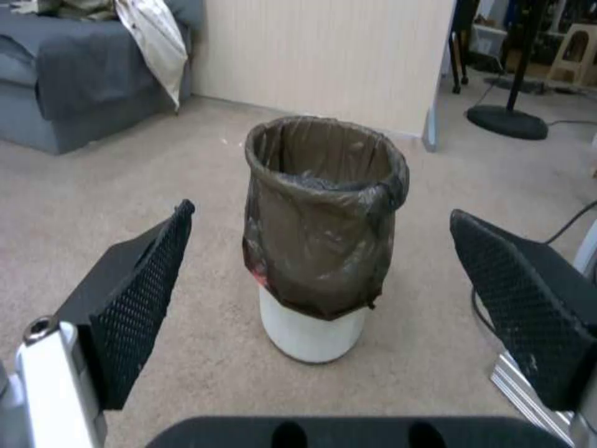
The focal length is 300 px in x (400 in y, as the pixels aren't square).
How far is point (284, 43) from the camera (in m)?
1.381
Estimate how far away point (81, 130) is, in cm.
100.6
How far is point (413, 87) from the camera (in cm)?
131.2
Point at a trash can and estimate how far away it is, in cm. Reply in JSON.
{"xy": [301, 249], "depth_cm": 40.9}
